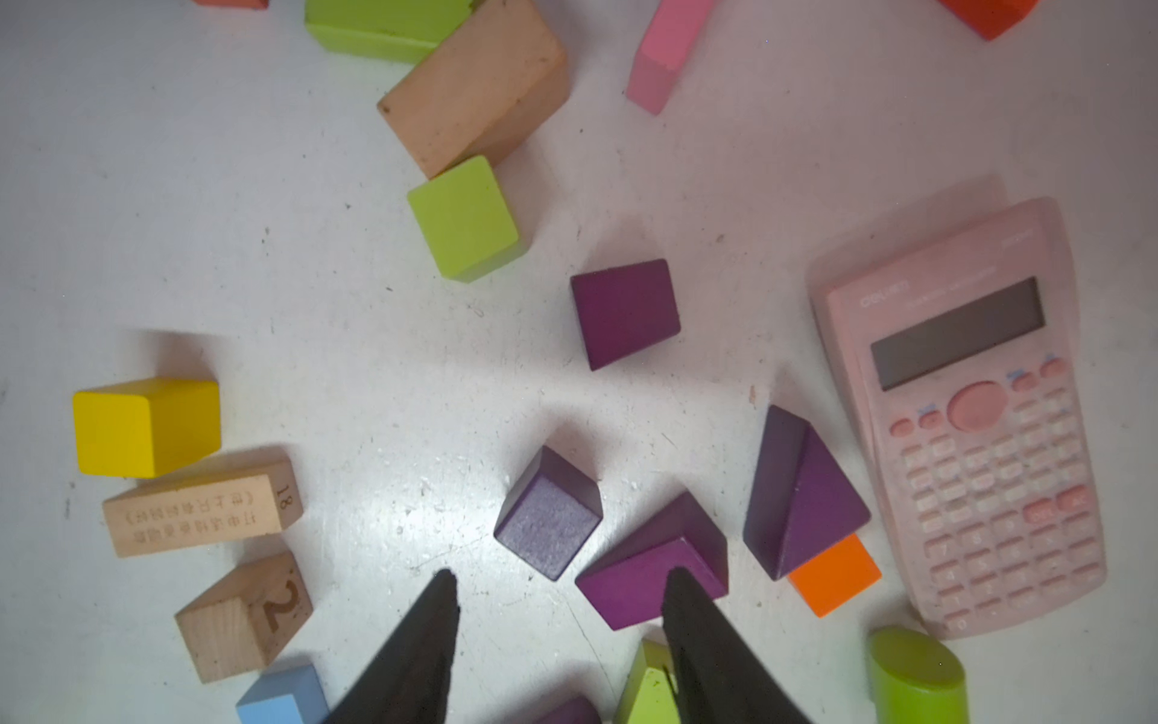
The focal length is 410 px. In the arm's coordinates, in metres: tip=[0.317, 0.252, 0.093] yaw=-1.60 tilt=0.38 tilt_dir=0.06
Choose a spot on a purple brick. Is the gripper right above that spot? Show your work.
Purple brick: pixel (625, 297)
Going straight down, the gripper lands at: (566, 496)
Error right in the image ≈ 0.020 m
Error up in the image ≈ 0.068 m
Image right, in the arm's axes = (cos(yaw), sin(yaw)) = (cos(-1.60), sin(-1.60)) = (-0.029, -1.000)
Image up, in the arm's axes = (-sin(yaw), cos(yaw)) = (1.000, -0.029)
Move = error right · image right + error up · image up = 0.020 · (-0.029, -1.000) + 0.068 · (1.000, -0.029) = (0.067, -0.022) m
Goal = tip + move = (0.317, 0.252) + (0.067, -0.022) = (0.384, 0.230) m
Distance to move = √(0.067² + (-0.022)²) = 0.071 m
Lined up (within 0.02 m)? 0.071 ≥ 0.02, so no
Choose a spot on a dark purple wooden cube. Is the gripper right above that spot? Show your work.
Dark purple wooden cube: pixel (552, 508)
Going straight down, the gripper lands at: (566, 496)
Error right in the image ≈ -0.005 m
Error up in the image ≈ -0.004 m
Image right, in the arm's axes = (cos(yaw), sin(yaw)) = (cos(-1.60), sin(-1.60)) = (-0.029, -1.000)
Image up, in the arm's axes = (-sin(yaw), cos(yaw)) = (1.000, -0.029)
Move = error right · image right + error up · image up = -0.005 · (-0.029, -1.000) + (-0.004) · (1.000, -0.029) = (-0.004, 0.005) m
Goal = tip + move = (0.317, 0.252) + (-0.004, 0.005) = (0.313, 0.257) m
Distance to move = √((-0.004)² + 0.005²) = 0.006 m
Lined up (within 0.02 m)? 0.006 < 0.02, so yes
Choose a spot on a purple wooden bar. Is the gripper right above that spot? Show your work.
Purple wooden bar: pixel (806, 506)
Going straight down, the gripper lands at: (566, 496)
Error right in the image ≈ 0.087 m
Error up in the image ≈ -0.001 m
Image right, in the arm's axes = (cos(yaw), sin(yaw)) = (cos(-1.60), sin(-1.60)) = (-0.029, -1.000)
Image up, in the arm's axes = (-sin(yaw), cos(yaw)) = (1.000, -0.029)
Move = error right · image right + error up · image up = 0.087 · (-0.029, -1.000) + (-0.001) · (1.000, -0.029) = (-0.004, -0.087) m
Goal = tip + move = (0.317, 0.252) + (-0.004, -0.087) = (0.313, 0.165) m
Distance to move = √((-0.004)² + (-0.087)²) = 0.087 m
Lined up (within 0.02 m)? 0.087 ≥ 0.02, so no
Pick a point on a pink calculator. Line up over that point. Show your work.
Pink calculator: pixel (950, 325)
Going straight down, the gripper lands at: (566, 496)
Error right in the image ≈ 0.142 m
Error up in the image ≈ 0.060 m
Image right, in the arm's axes = (cos(yaw), sin(yaw)) = (cos(-1.60), sin(-1.60)) = (-0.029, -1.000)
Image up, in the arm's axes = (-sin(yaw), cos(yaw)) = (1.000, -0.029)
Move = error right · image right + error up · image up = 0.142 · (-0.029, -1.000) + 0.060 · (1.000, -0.029) = (0.056, -0.144) m
Goal = tip + move = (0.317, 0.252) + (0.056, -0.144) = (0.373, 0.108) m
Distance to move = √(0.056² + (-0.144)²) = 0.155 m
Lined up to begin with (within 0.02 m)? 0.155 ≥ 0.02, so no
